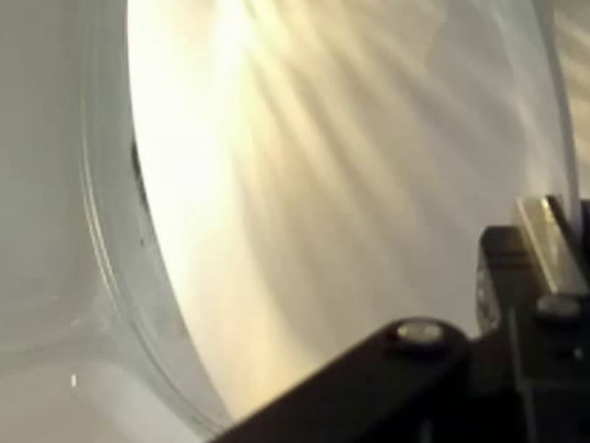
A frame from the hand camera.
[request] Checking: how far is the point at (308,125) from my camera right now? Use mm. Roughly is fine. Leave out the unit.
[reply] 243
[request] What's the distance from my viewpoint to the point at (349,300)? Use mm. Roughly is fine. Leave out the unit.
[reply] 245
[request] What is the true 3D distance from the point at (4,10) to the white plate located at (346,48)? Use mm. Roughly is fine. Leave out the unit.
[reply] 338
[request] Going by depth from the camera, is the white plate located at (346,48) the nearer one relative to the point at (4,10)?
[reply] yes
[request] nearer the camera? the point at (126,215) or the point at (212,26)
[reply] point at (212,26)
